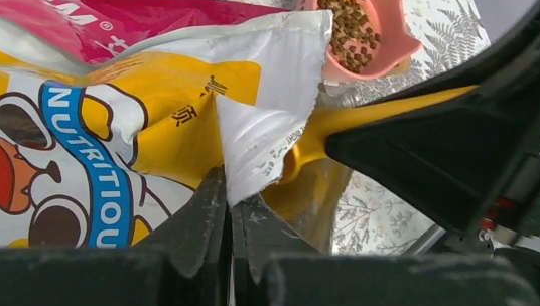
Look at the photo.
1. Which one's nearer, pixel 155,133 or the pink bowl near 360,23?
Pixel 155,133
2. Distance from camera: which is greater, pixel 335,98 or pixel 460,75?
Pixel 335,98
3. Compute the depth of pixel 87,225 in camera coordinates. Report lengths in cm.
About 16.3 cm
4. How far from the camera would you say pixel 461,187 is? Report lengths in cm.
About 20.6 cm
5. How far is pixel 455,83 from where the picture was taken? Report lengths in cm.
About 22.2 cm
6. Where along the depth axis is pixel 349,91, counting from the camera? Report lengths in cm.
About 51.6 cm
